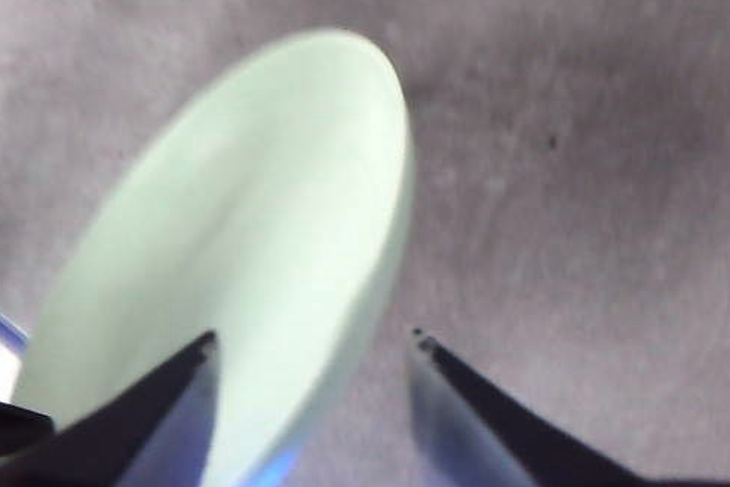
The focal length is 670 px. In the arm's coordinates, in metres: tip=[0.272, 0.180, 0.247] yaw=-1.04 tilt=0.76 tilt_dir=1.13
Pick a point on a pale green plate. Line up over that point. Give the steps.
Pale green plate: at (245, 263)
Spot straight below the gripper: (551, 380)
Error right in the picture ≈ -0.112 m
Error up in the picture ≈ 0.050 m
Picture right, in the arm's axes = (cos(yaw), sin(yaw)) = (cos(-1.04), sin(-1.04)) = (0.506, -0.862)
Picture up, in the arm's axes = (-sin(yaw), cos(yaw)) = (0.862, 0.506)
Move = error right × picture right + error up × picture up = -0.112 × (0.506, -0.862) + 0.050 × (0.862, 0.506) = (-0.014, 0.122) m
New position = tip + move = (0.272, 0.180) + (-0.014, 0.122) = (0.258, 0.302) m
Length of the move = √((-0.014)² + 0.122²) = 0.123 m
Lined up already (within 0.02 m)? 0.123 ≥ 0.02, so no
